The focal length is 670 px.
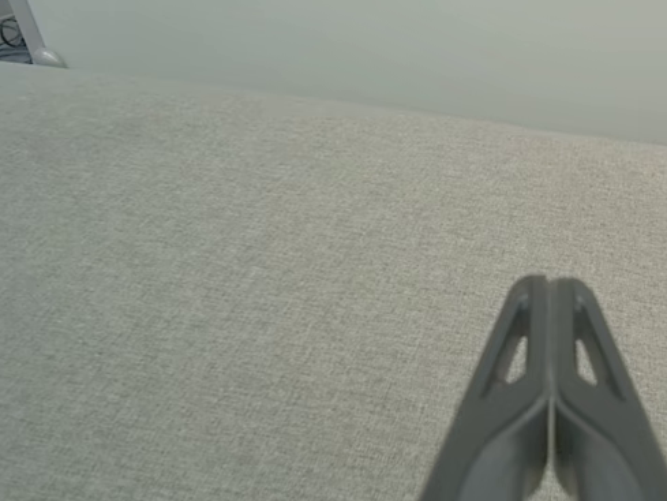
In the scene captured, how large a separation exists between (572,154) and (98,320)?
27.2 cm

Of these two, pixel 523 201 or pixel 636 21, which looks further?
pixel 636 21

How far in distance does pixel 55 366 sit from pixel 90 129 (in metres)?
0.206

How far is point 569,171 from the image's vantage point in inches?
15.07

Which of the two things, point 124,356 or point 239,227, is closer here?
point 124,356

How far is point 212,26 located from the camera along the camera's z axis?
763mm

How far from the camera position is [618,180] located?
1.216 feet

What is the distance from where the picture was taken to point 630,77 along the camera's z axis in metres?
0.577

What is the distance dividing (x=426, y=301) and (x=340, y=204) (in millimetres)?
90

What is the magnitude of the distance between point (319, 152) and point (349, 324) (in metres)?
0.152

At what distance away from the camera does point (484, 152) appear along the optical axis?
0.409 m

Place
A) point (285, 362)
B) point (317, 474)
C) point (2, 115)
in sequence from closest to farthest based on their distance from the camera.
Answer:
point (317, 474)
point (285, 362)
point (2, 115)

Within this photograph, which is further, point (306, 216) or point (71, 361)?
point (306, 216)

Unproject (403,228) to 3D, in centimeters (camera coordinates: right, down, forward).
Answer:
(3.5, -1.1, 34.6)

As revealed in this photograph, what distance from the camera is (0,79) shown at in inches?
21.96

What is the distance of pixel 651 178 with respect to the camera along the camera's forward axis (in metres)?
0.372

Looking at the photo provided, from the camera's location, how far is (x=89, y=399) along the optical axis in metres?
0.288

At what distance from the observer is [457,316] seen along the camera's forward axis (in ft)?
0.957

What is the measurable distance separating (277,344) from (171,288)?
64 millimetres

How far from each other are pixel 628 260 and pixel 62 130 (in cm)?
35.1

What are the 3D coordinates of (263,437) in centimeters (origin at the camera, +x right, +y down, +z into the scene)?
(-2.4, 6.8, 26.1)

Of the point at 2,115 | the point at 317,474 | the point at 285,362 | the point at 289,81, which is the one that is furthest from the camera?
the point at 289,81

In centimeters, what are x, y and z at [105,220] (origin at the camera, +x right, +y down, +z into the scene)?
(-11.0, -1.5, 37.8)
